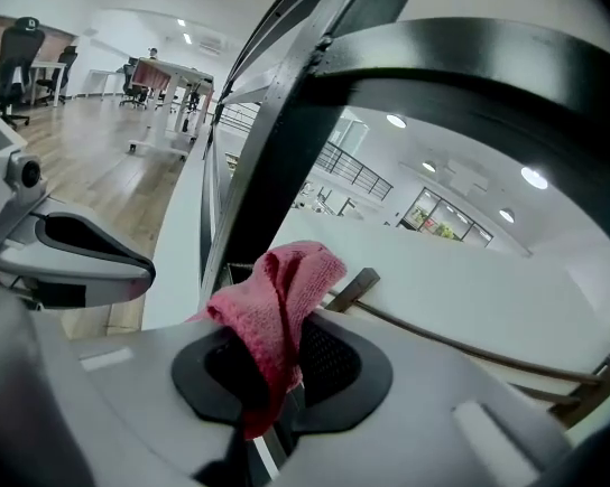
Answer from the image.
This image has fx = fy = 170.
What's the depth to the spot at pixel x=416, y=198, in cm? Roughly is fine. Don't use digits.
Five hundred ninety-seven centimetres

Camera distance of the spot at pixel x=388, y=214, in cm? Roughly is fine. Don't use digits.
Six hundred seventy-one centimetres

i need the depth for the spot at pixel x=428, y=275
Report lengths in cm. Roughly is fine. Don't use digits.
One hundred thirteen centimetres

